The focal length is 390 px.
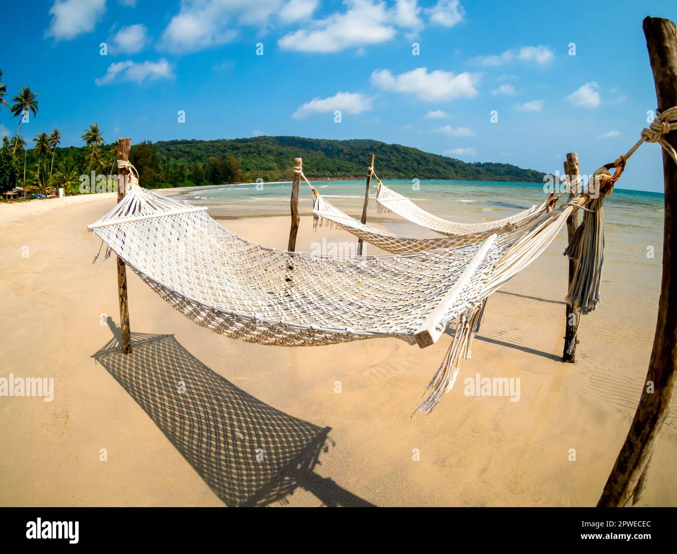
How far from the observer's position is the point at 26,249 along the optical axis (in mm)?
5383

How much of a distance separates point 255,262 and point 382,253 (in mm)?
3472

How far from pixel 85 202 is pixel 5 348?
1455 cm

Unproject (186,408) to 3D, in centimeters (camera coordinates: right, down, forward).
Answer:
(-93, 80, 238)

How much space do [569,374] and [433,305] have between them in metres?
2.02

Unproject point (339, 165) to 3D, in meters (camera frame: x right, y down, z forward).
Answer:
(0.14, -11.96, 41.91)

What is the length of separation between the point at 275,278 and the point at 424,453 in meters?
1.38

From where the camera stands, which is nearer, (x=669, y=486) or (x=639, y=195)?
(x=669, y=486)

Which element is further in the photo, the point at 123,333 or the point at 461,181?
the point at 461,181

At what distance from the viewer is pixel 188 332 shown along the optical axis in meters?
3.41

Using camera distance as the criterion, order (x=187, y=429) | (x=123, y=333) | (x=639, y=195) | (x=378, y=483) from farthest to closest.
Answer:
(x=639, y=195) > (x=123, y=333) > (x=187, y=429) > (x=378, y=483)

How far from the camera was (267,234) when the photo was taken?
7.85 m

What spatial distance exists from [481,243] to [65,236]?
23.5 ft

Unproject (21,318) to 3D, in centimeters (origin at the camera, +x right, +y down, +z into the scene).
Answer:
(-268, 35, 330)

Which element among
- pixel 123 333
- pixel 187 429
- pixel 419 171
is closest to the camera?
pixel 187 429

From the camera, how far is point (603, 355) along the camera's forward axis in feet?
10.2

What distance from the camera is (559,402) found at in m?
2.51

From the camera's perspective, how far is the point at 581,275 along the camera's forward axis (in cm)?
173

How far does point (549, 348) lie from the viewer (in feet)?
10.6

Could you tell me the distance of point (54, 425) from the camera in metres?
2.17

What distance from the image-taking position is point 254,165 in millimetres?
42562

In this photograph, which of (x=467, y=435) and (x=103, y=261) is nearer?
(x=467, y=435)

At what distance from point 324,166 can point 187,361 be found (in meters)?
39.4
